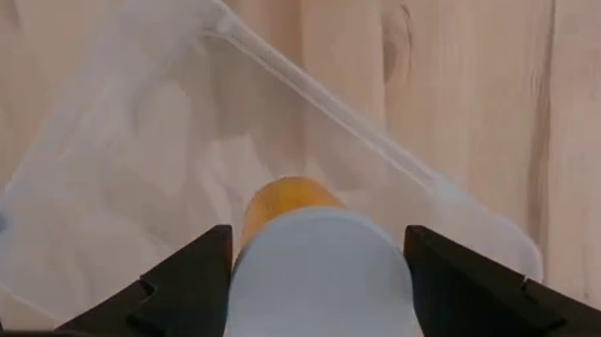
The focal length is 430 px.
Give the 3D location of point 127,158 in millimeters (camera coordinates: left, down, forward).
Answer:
(96, -5, 232)

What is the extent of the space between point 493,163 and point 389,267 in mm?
177

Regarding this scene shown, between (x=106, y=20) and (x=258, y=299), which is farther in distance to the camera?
(x=106, y=20)

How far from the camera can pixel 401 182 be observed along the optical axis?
0.248 m

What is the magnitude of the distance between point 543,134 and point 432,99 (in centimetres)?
6.9

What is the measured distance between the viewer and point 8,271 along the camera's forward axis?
243mm

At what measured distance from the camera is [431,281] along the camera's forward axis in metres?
0.091

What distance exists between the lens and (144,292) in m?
0.067

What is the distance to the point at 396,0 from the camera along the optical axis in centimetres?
22.1

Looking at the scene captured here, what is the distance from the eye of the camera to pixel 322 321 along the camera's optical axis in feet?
0.326

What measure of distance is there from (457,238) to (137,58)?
0.209 meters

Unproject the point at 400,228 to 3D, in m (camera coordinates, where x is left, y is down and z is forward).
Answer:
(-0.059, 0.036, 0.255)

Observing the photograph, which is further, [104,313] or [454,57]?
[454,57]

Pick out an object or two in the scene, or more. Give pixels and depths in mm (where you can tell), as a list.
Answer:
- white-capped medicine bottle [318, 285]: 98 mm
- clear bin [128, 179]

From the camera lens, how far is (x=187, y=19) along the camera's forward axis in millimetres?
215

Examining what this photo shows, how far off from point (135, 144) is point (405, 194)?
0.155 m

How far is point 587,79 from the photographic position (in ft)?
0.788

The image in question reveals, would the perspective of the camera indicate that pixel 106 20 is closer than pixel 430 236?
No
